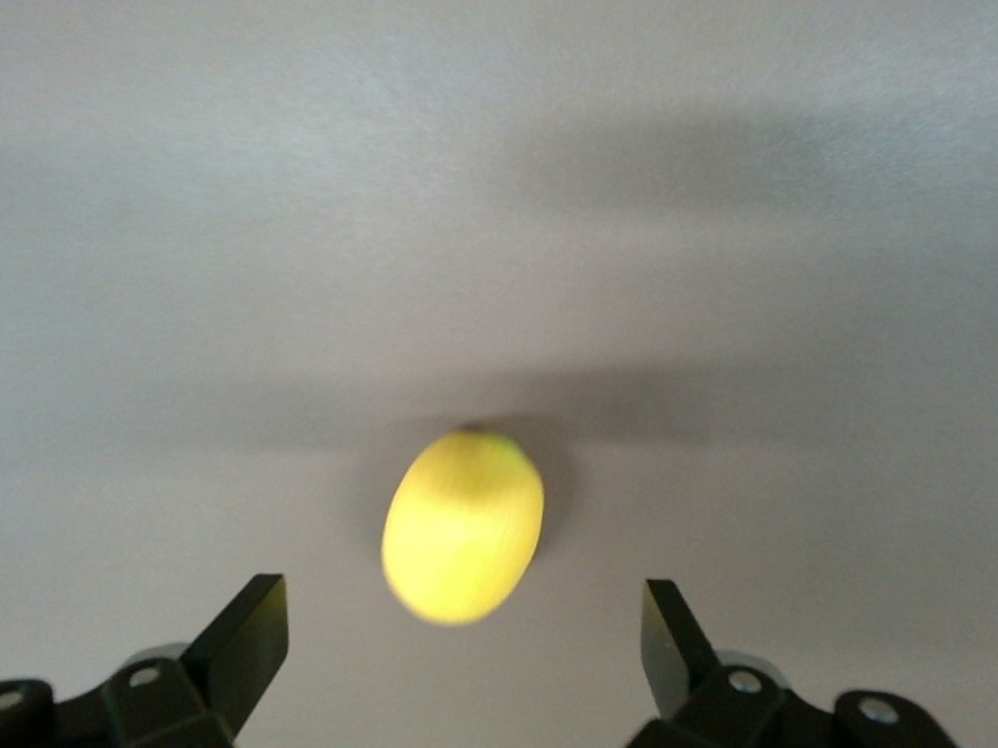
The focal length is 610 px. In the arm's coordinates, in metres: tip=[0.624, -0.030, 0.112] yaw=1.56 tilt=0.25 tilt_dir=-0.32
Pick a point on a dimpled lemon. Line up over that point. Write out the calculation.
Dimpled lemon: pixel (462, 525)
Going straight down, the gripper lands at: (491, 480)
Error right in the picture: about -0.011 m
Error up in the picture: about -0.014 m
Picture right, in the arm's axes = (cos(yaw), sin(yaw)) = (cos(1.56), sin(1.56)) = (0.011, 1.000)
Picture up, in the arm's axes = (-sin(yaw), cos(yaw)) = (-1.000, 0.011)
Move = error right * picture right + error up * picture up = -0.011 * (0.011, 1.000) + (-0.014) * (-1.000, 0.011) = (0.014, -0.011) m
Goal = tip + move = (0.624, -0.030) + (0.014, -0.011) = (0.638, -0.041) m
Distance to move = sqrt(0.014^2 + (-0.011)^2) = 0.018 m
Lined up before moving (within 0.02 m)? 0.018 < 0.02, so yes
